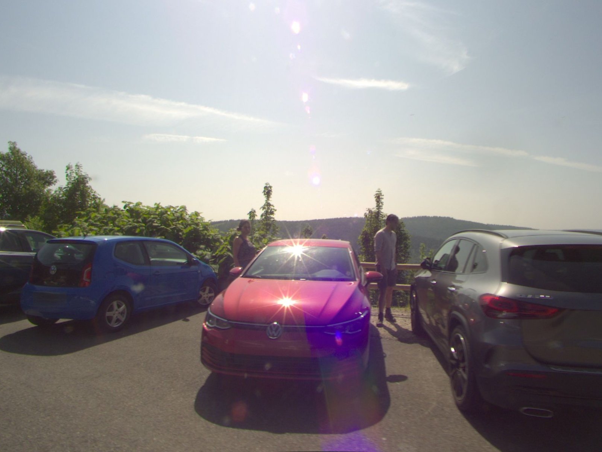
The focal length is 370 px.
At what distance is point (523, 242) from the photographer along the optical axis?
3018 millimetres

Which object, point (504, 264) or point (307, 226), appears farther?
point (307, 226)

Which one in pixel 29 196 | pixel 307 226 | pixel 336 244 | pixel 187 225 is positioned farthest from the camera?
pixel 29 196

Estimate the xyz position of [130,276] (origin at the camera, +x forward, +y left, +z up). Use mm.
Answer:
(6163, 2759, -793)

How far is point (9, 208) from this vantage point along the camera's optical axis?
29230 millimetres

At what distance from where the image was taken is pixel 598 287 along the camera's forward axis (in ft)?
8.38

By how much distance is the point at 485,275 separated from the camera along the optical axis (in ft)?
10.1

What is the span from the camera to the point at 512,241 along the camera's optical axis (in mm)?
3055

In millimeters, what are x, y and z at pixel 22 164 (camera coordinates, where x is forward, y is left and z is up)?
(29456, 21094, 4454)

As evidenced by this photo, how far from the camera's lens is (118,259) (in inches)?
238

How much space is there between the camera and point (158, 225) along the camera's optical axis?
36.3ft

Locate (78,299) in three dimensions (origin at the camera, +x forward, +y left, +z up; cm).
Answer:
(557, 324, -103)

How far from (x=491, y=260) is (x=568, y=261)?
0.56 metres

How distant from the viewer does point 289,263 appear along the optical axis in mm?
6635

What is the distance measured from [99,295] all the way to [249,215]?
10.6 meters

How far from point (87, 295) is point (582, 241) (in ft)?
20.0

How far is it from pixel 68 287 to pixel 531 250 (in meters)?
6.03

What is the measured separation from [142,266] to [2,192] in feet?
96.1

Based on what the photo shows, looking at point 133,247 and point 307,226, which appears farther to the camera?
point 307,226

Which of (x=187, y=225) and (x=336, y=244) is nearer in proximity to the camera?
(x=336, y=244)

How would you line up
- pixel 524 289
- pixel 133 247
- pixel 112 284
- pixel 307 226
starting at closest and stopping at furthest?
pixel 524 289 < pixel 112 284 < pixel 133 247 < pixel 307 226

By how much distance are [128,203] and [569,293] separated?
12063 millimetres

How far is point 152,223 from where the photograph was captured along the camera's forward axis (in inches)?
412
